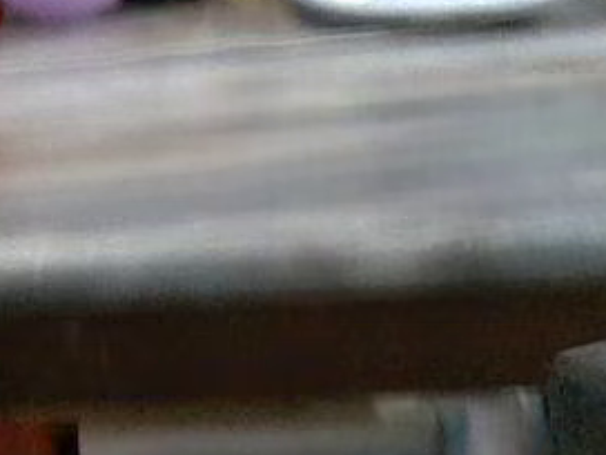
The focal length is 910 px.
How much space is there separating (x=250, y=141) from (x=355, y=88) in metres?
0.122

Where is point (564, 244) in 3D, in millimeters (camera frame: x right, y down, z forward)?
(100, 7, 367)

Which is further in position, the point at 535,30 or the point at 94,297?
the point at 535,30

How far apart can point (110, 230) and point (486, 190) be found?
167mm

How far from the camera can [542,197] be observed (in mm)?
409

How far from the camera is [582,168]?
0.440 metres

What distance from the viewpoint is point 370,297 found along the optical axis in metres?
0.367

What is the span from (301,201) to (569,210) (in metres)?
0.111

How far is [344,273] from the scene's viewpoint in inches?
14.06

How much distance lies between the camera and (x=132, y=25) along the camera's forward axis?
2.591 ft

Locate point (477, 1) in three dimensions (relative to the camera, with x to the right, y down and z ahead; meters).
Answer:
(0.126, -0.166, 0.709)

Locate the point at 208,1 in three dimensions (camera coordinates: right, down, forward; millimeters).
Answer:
(-92, -213, 875)

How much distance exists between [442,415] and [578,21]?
0.425m

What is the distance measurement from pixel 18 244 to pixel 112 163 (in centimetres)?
9.9

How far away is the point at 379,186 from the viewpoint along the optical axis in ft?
1.379

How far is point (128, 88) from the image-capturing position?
59.7cm

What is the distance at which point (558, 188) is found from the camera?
1.377ft

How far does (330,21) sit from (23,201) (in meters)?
0.428

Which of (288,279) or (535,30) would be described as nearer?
(288,279)

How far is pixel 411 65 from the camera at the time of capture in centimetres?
62.8
